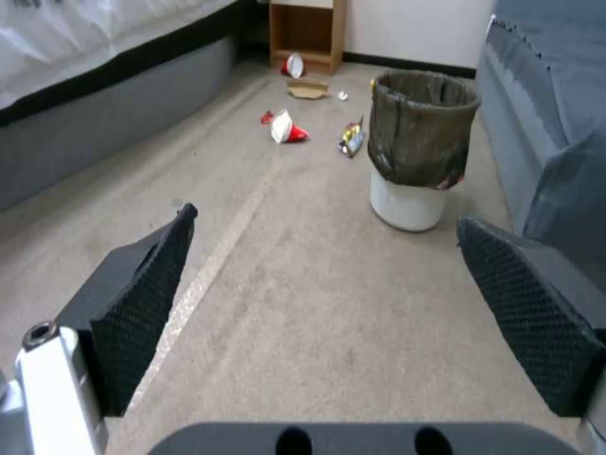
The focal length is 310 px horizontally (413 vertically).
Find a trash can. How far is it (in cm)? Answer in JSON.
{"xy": [423, 109], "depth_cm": 66.3}
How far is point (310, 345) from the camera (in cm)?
57.8
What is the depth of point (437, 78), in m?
0.838
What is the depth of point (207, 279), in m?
0.685
